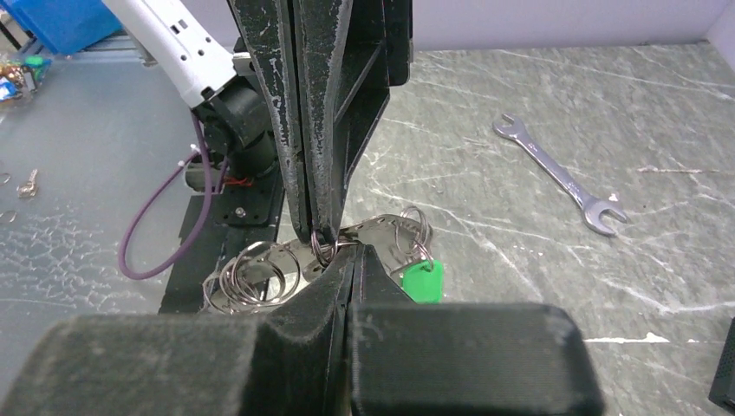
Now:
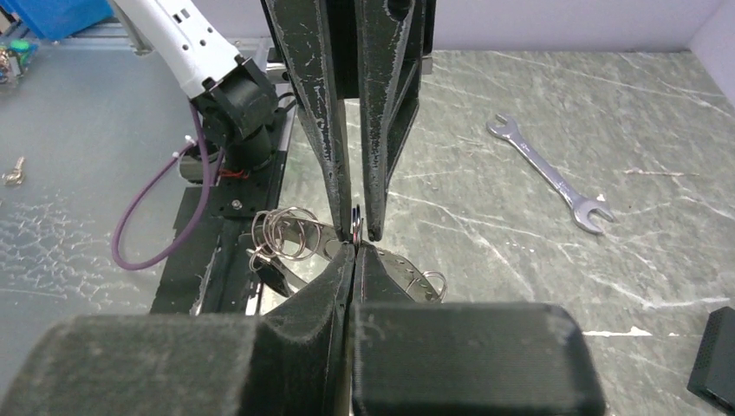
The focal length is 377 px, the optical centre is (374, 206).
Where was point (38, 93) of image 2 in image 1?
[51, 106]
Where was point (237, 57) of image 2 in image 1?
[235, 66]
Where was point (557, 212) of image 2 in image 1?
[567, 214]
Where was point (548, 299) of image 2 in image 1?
[558, 304]
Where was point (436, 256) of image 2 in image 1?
[441, 261]
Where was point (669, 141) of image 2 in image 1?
[686, 137]
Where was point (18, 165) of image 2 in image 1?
[32, 177]
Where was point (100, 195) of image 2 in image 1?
[109, 205]
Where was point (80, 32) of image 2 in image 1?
[91, 46]
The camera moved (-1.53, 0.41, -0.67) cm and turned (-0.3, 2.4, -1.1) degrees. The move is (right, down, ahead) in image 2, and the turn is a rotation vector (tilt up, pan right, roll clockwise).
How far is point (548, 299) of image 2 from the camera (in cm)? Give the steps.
Same point in image 1: (558, 304)
Lens distortion: small
With the camera's turn undone = (558, 304) rotated by (0.3, -2.4, 1.1) degrees = (537, 303)
Disparity in x = 537 - 548 = -11 px
Pixels from centre = 537 - 374 = 163 px
Depth = (focal length * move right - pixels from centre * move ahead) / disparity = (377 * (-1.53) - 163 * (-0.67)) / (-11) = (-576.81 - (-109.21)) / (-11) = -467.6 / (-11) = 42.5 cm
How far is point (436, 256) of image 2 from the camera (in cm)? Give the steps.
Same point in image 1: (441, 261)
Lens distortion: small
With the camera's turn undone = (441, 261) rotated by (0.3, -2.4, 1.1) degrees = (424, 260)
Disparity in x = 424 - 436 = -12 px
Pixels from centre = 424 - 374 = 50 px
Depth = (focal length * move right - pixels from centre * move ahead) / disparity = (377 * (-1.53) - 50 * (-0.67)) / (-12) = (-576.81 - (-33.5)) / (-12) = -543.31 / (-12) = 45.3 cm
